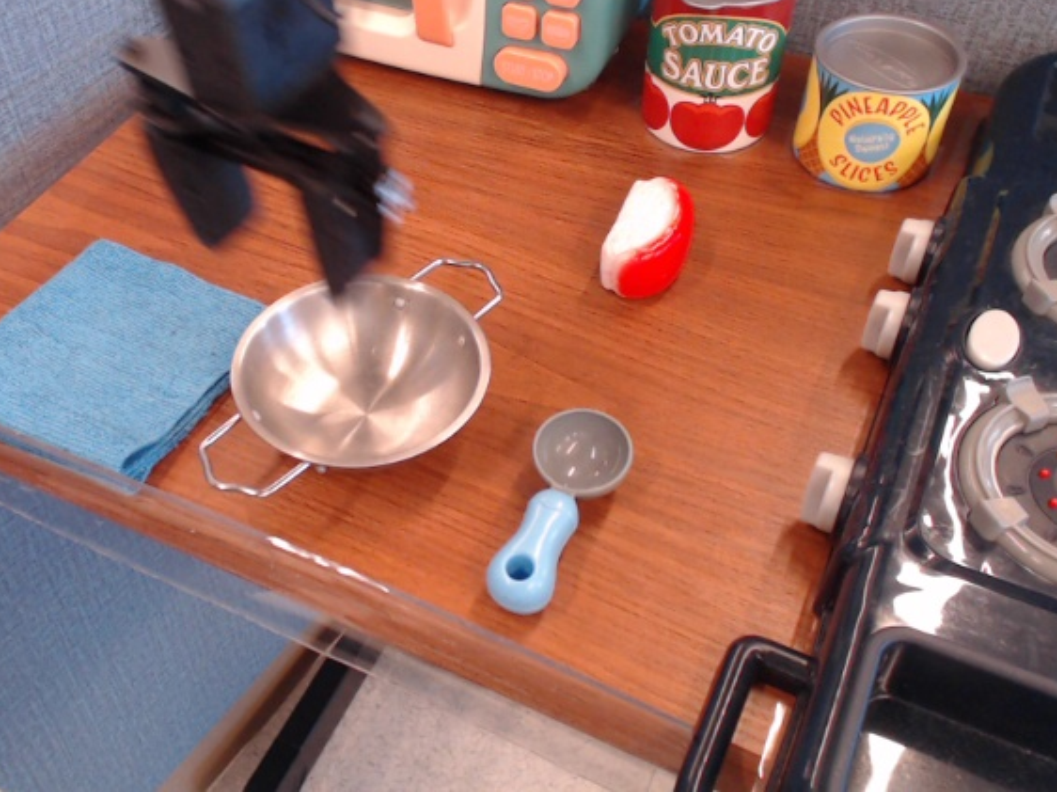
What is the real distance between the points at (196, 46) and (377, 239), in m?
0.082
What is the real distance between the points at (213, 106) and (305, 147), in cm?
2.9
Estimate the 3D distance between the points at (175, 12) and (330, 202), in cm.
6.5
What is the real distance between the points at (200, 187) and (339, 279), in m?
0.060
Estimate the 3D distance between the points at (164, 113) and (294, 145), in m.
0.046
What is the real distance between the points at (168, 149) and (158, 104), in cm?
1.5
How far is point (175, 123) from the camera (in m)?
0.356
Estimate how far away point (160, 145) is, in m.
0.356
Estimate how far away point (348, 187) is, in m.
0.324
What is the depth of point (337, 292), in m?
0.355
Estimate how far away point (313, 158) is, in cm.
33.5
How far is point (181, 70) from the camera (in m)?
0.343
